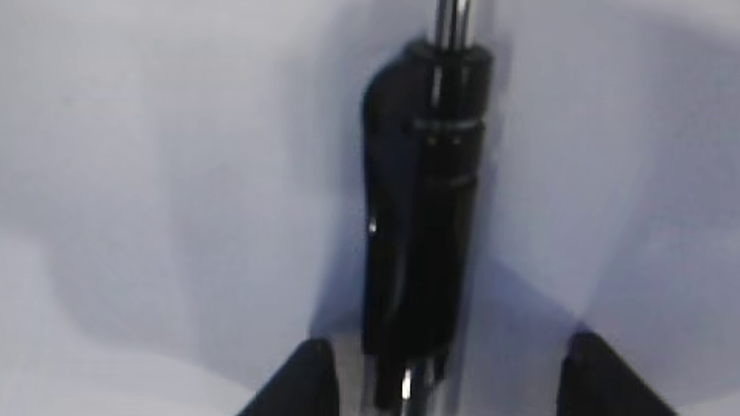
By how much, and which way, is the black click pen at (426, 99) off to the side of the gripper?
0.2 cm left
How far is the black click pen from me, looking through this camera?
9.0 cm
